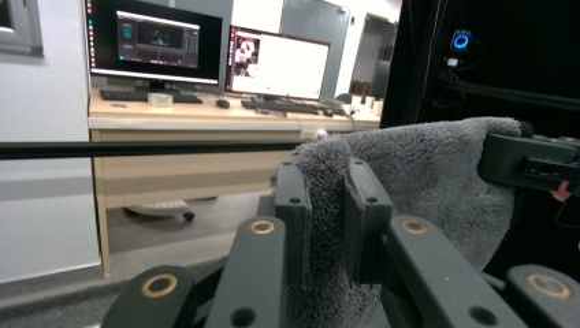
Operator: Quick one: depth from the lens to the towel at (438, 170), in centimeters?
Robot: 13.1 centimeters.
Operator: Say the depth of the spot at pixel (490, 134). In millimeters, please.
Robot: 148 millimeters.
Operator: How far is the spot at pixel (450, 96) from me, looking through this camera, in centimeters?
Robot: 140.6 centimeters.
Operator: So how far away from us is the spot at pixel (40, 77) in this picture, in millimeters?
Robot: 922 millimeters.
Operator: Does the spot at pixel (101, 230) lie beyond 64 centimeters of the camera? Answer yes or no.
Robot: Yes.
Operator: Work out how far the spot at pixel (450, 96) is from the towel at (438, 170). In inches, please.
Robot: 58.8 inches.
